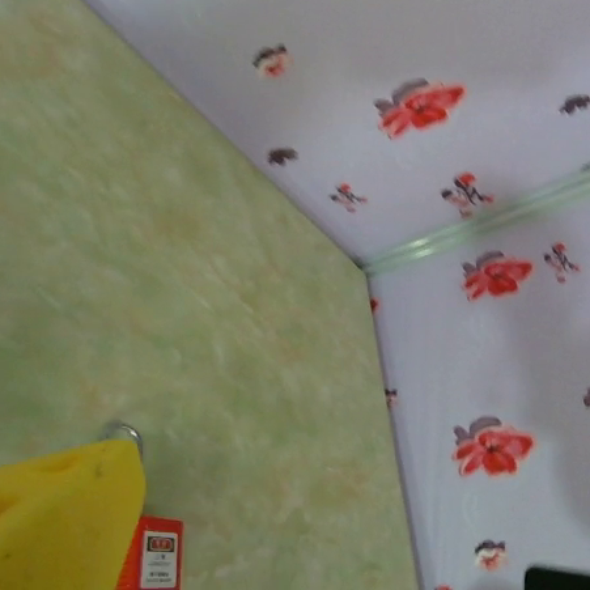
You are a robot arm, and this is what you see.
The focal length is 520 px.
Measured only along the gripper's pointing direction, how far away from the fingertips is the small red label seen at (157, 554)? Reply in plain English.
Moving straight along its axis, the tool tip reaches the level of the small red label seen at (157, 554) after 5 inches.
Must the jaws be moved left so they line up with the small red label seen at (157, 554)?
Yes.
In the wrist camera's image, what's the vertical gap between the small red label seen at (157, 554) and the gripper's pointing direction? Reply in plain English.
In the gripper's frame, the small red label seen at (157, 554) sits relative to its pointing line, up or down, at 9 inches down.
